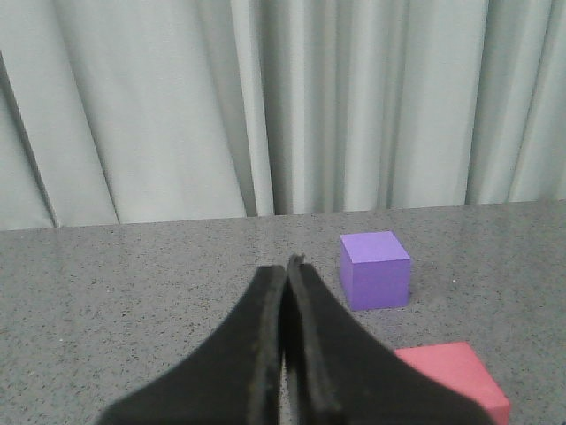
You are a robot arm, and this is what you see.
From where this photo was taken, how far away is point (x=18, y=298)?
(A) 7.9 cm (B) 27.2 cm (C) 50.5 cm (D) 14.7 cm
C
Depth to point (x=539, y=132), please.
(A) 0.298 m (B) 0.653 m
B
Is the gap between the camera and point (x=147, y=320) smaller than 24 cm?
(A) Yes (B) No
B
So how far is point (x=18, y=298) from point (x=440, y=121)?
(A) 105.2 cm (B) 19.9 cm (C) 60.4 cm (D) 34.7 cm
C
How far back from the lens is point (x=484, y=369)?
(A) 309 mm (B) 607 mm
A
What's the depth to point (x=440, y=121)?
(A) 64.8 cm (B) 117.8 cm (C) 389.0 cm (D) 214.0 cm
A
